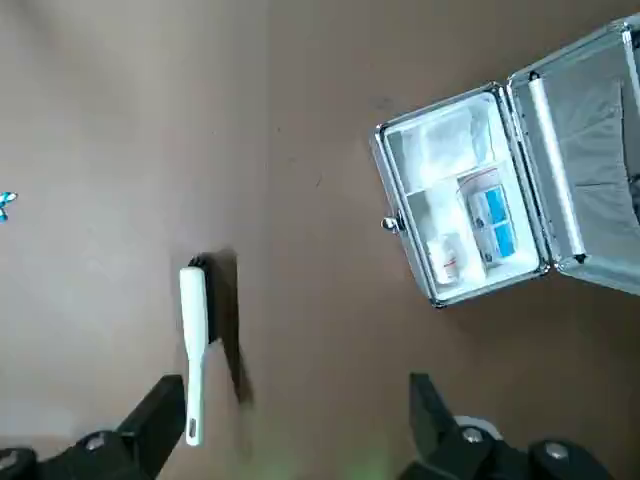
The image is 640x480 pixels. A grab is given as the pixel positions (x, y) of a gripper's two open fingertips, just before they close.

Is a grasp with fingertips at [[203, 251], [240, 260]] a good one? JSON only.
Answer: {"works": false, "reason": "misses"}

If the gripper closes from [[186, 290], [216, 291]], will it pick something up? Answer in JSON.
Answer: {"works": false, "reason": "off_balance"}

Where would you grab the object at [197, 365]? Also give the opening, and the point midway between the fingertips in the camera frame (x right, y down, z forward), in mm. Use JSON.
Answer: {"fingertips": [[181, 337], [221, 340]], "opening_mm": 65, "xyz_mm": [-193, 157, 621]}

